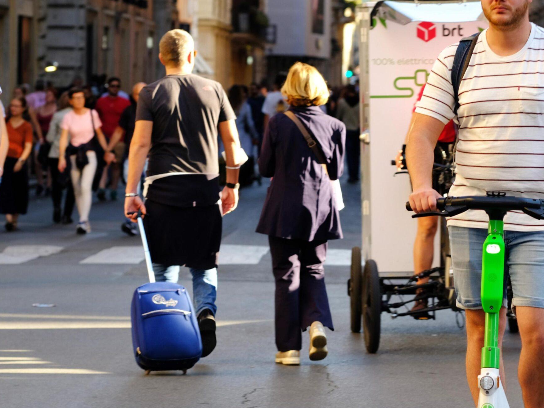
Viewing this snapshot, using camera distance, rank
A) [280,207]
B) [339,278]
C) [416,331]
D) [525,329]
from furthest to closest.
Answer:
[339,278] → [416,331] → [280,207] → [525,329]

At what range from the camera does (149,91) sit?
1576cm

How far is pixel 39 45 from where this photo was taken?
6012cm

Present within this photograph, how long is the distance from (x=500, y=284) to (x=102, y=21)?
62071 millimetres

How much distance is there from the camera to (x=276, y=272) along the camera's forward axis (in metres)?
16.0

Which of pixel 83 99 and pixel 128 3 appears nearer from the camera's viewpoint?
pixel 83 99

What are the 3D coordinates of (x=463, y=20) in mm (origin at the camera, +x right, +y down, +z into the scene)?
(1273, -1222, 17750)

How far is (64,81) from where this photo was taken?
62.2m

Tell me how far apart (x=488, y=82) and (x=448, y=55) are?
0.21 meters

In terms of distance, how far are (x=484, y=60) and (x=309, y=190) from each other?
6578mm

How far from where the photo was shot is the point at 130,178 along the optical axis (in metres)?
15.4

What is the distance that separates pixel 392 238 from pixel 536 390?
907 centimetres

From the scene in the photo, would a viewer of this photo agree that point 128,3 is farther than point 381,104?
Yes

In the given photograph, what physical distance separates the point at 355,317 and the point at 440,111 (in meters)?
9.08

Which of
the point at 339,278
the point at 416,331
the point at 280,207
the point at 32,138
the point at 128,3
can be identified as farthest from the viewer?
the point at 128,3

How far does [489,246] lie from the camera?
29.0 feet

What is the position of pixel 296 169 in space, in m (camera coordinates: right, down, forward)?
(0.14, -0.20, 15.83)

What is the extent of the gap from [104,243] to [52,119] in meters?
4.94

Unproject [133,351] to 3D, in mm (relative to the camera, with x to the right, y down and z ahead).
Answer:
(-840, 894, 16198)

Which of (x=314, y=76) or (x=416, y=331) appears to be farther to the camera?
(x=416, y=331)

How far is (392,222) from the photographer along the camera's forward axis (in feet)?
60.2

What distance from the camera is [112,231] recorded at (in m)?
33.7

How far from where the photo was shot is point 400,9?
58.4 ft
